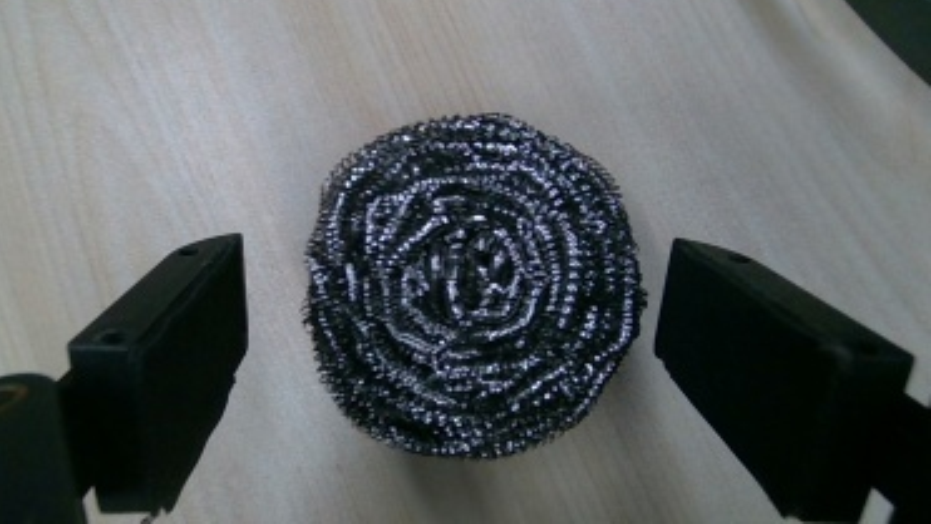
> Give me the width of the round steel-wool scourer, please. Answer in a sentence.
I'd estimate 0.054 metres.
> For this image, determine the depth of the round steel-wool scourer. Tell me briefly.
Close to 0.087 metres.
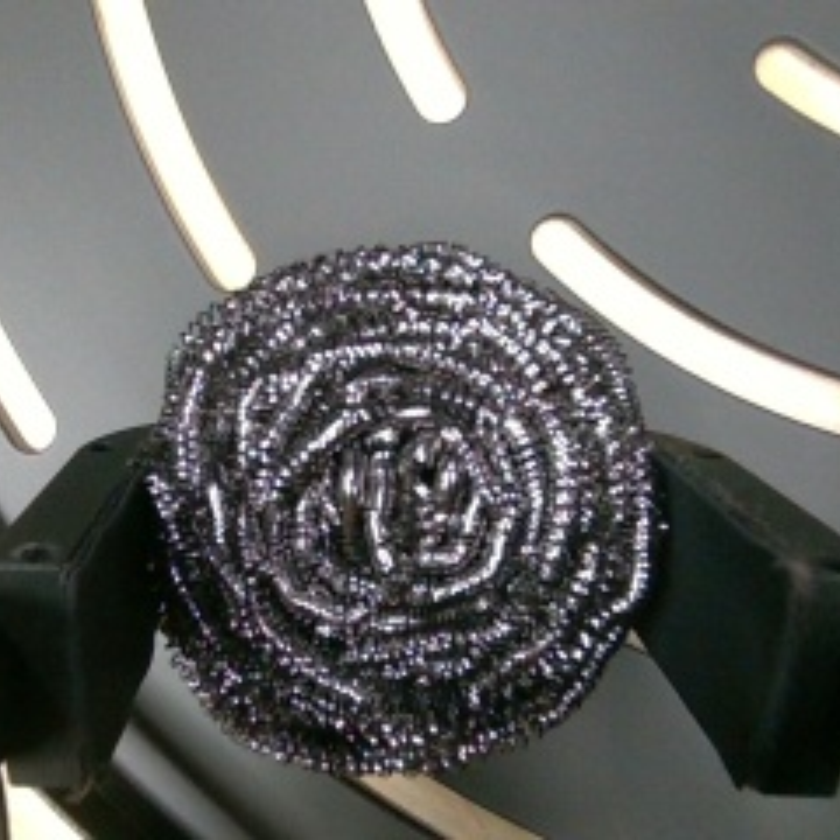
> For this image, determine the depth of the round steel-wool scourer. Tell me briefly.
Close to 0.077 metres.
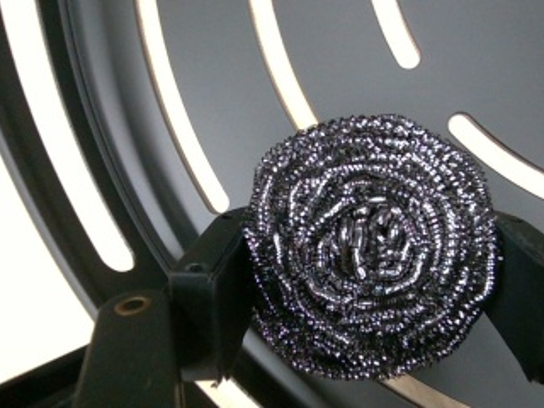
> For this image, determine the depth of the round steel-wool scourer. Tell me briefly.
Close to 0.076 metres.
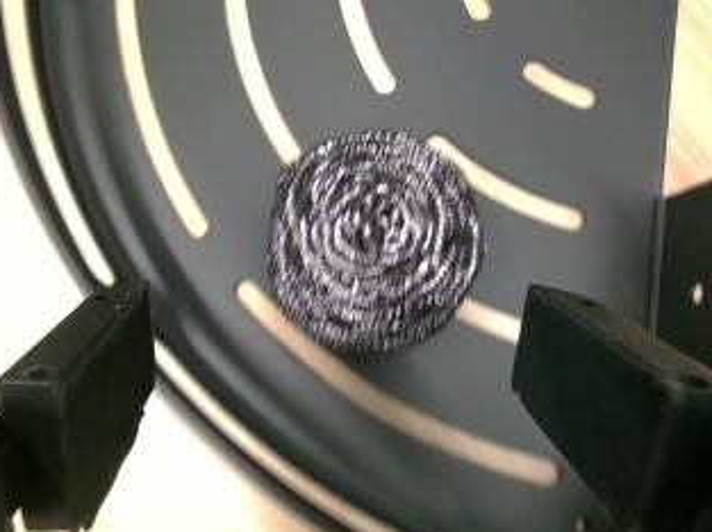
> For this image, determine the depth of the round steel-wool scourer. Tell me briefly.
Close to 0.130 metres.
